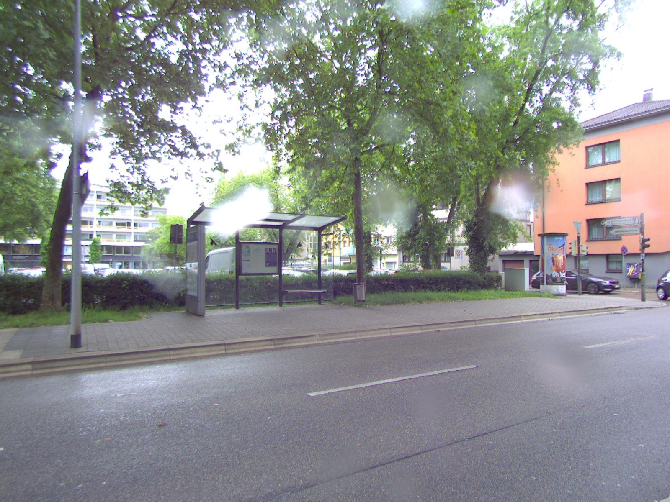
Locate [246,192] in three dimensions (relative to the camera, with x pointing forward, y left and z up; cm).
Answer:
(4354, 942, 599)

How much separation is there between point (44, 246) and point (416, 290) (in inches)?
488

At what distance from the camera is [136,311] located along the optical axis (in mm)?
10687

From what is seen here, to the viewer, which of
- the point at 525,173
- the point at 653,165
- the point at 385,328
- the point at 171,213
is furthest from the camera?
the point at 171,213

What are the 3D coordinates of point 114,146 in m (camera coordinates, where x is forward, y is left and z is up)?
(14.76, 8.07, 3.69)

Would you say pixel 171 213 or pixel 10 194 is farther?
pixel 171 213

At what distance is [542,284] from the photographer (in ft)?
74.7

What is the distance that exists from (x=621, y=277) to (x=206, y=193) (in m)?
39.3

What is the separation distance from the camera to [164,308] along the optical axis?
11.8 meters

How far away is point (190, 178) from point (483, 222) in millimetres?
14374

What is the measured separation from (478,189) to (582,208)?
1670 centimetres

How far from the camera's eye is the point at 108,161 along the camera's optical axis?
1481 cm

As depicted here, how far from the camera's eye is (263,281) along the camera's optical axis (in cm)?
1607

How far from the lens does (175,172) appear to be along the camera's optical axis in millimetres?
11655

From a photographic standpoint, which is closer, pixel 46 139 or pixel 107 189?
pixel 107 189

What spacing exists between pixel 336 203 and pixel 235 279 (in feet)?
16.5

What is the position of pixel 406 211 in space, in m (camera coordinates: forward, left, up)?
(28.22, -4.84, 2.59)

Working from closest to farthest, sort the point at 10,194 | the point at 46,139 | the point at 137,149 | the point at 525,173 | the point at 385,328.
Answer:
the point at 385,328
the point at 137,149
the point at 525,173
the point at 46,139
the point at 10,194

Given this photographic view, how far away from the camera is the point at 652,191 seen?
30003mm

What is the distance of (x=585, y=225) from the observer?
34.1 meters

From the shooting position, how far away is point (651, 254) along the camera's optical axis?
30.2 metres

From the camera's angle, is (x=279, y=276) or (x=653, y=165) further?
(x=653, y=165)

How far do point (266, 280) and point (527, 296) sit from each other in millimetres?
10461
